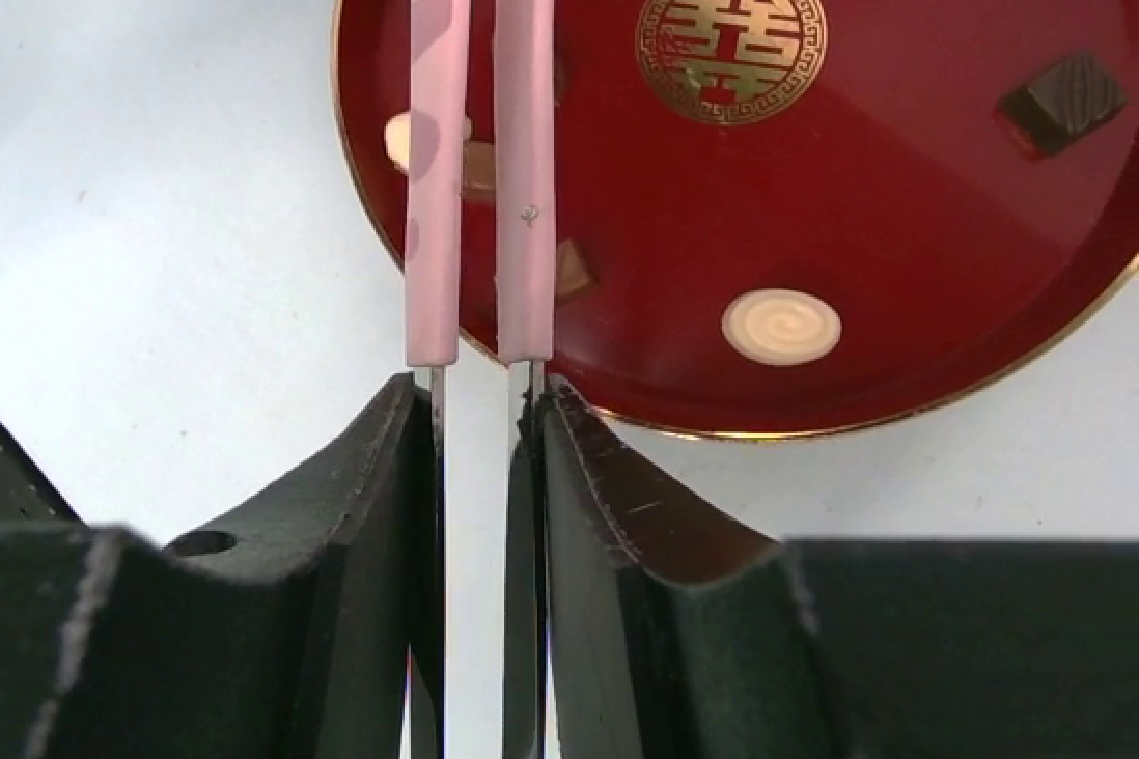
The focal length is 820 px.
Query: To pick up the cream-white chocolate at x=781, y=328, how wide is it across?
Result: 2.6 centimetres.
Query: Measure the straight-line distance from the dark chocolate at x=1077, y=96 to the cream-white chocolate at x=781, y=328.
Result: 12.3 centimetres.
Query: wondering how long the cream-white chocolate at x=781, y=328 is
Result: 3.9 centimetres.
